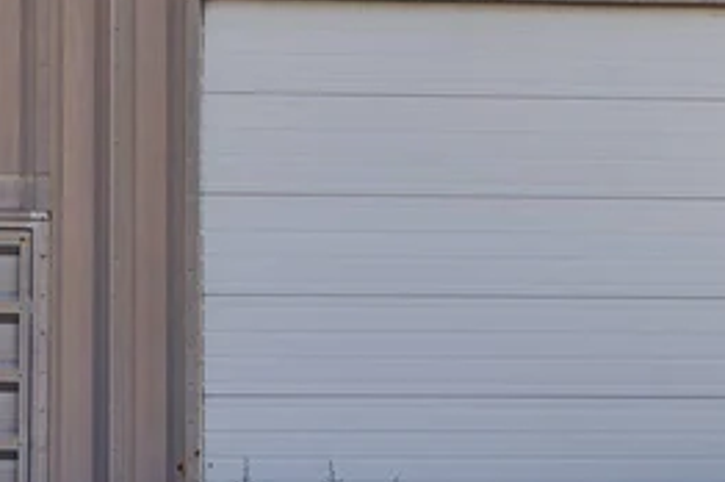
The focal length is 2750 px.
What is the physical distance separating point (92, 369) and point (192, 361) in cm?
64

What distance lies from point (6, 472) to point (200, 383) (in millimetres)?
1351

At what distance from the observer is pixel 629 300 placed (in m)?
18.2

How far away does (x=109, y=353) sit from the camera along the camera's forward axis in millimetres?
17682

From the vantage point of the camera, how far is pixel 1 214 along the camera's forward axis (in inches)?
694

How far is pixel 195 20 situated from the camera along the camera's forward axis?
58.6ft

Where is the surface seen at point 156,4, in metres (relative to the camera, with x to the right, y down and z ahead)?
(-1.34, -1.54, 17.86)

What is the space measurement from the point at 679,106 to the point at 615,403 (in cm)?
202

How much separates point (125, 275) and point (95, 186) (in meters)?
0.60

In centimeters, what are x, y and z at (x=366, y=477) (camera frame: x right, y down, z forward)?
(3, 154, 1795)

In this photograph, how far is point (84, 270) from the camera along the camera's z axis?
17.7 metres

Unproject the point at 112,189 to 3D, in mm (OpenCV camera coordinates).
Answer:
(-1610, -330, 17737)

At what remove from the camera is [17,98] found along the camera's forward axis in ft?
58.2

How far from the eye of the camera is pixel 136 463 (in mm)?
17677

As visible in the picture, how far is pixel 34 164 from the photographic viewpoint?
17716 mm

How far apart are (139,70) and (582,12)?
2.97 meters

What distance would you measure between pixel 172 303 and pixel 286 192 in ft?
3.45

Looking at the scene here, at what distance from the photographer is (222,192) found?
17905 millimetres
